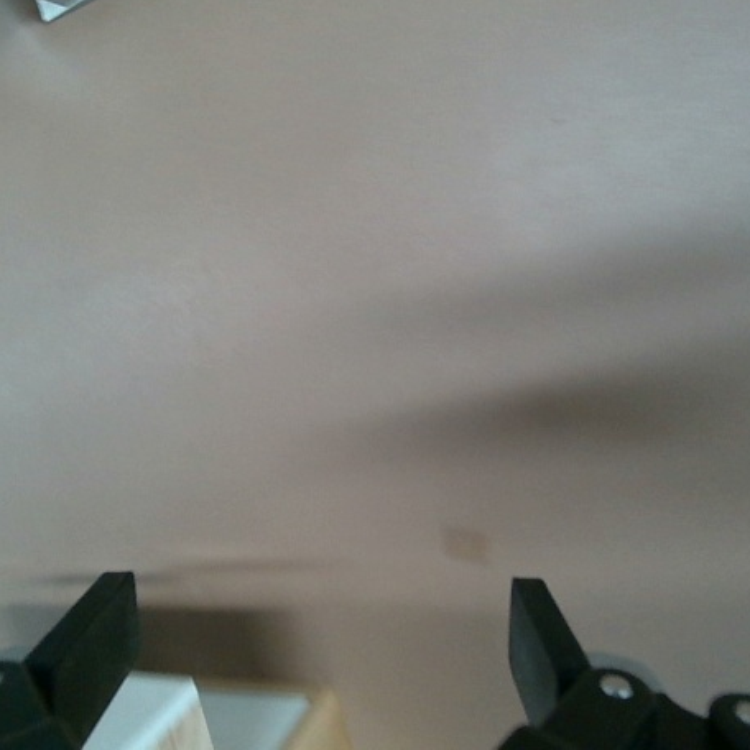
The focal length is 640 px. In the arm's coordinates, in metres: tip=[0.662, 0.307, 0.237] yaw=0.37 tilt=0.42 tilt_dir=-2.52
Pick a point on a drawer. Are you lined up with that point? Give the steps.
Drawer: at (162, 709)
Going straight down, the gripper lands at: (507, 376)
Offset right in the image: about -0.167 m
Offset up in the image: about -0.183 m
Image right, in the arm's axes = (cos(yaw), sin(yaw)) = (cos(0.37), sin(0.37)) = (0.932, 0.362)
Image up, in the arm's axes = (-sin(yaw), cos(yaw)) = (-0.362, 0.932)
Move = offset right * image right + offset up * image up = -0.167 * (0.932, 0.362) + (-0.183) * (-0.362, 0.932) = (-0.089, -0.231) m
New position = tip + move = (0.662, 0.307) + (-0.089, -0.231) = (0.573, 0.076) m
Distance to move = sqrt((-0.089)^2 + (-0.231)^2) = 0.248 m
Lined up (within 0.02 m)? 0.248 >= 0.02, so no
